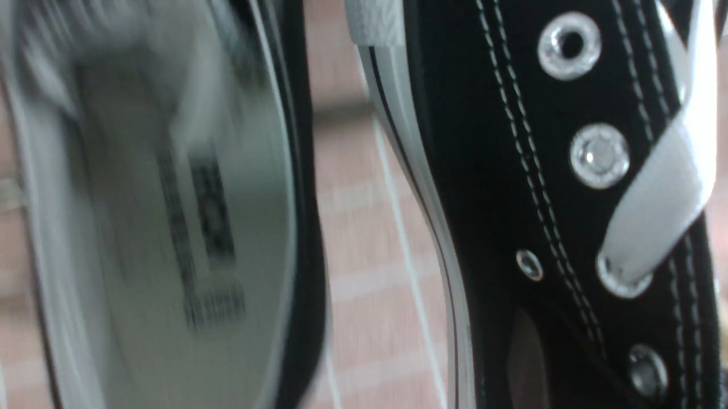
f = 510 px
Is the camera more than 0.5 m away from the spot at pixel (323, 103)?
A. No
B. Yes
A.
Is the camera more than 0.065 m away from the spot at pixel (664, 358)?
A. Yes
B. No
A.
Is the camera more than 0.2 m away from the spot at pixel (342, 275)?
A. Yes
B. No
A.
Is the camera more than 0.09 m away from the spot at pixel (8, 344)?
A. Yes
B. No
A.
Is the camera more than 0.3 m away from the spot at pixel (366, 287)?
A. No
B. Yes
A.
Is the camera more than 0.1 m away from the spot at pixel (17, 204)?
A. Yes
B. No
A.
